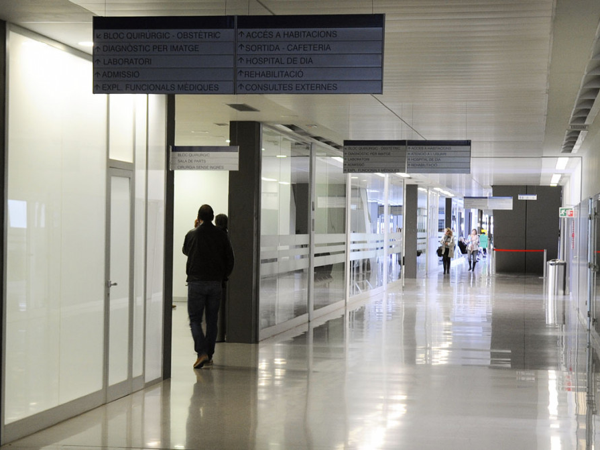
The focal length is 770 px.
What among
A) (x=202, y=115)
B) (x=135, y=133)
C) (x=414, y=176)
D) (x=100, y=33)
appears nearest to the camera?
(x=100, y=33)

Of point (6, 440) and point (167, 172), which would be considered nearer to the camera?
point (6, 440)

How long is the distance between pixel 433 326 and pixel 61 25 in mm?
8477

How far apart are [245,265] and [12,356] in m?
5.36

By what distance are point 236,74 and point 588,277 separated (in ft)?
31.8

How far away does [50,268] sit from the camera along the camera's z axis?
579 centimetres

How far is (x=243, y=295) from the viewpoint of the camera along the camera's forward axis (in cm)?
1058

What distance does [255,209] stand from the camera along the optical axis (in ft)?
34.8

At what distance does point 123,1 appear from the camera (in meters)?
5.49

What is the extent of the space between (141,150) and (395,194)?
52.2 feet

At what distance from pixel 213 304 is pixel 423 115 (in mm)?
4039

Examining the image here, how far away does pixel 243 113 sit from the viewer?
32.6 feet

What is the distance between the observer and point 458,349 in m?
9.93

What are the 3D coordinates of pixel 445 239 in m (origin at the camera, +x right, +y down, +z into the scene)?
(5.40, 0.55, 28.40)

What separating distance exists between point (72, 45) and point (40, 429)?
2.96 m

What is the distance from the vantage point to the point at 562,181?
2517cm

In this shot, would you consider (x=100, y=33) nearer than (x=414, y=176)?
Yes

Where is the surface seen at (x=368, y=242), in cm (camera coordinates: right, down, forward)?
(165, 42, 1850)

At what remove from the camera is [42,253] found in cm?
569

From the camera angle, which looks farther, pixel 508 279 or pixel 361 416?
pixel 508 279

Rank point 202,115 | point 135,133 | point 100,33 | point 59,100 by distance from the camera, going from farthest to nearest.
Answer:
1. point 202,115
2. point 135,133
3. point 59,100
4. point 100,33

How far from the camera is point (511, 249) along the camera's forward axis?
2838 cm

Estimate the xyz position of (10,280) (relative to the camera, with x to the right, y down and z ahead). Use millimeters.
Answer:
(-2010, 386, 5343)
